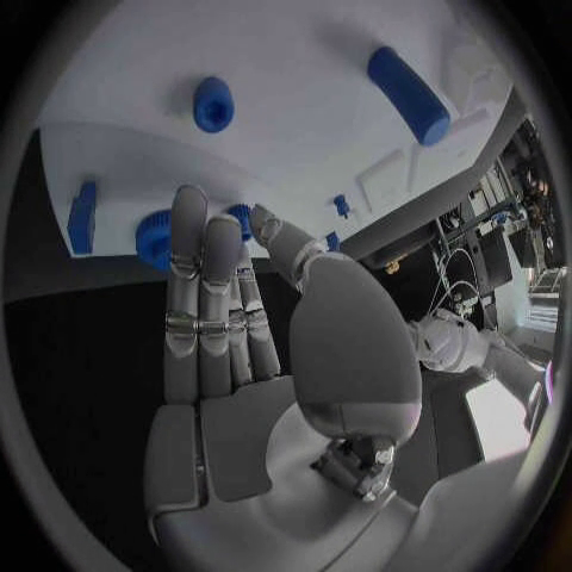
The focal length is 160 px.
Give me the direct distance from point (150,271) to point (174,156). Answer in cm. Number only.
15.1
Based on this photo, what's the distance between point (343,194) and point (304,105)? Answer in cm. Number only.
11.0
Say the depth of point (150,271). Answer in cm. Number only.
16.1
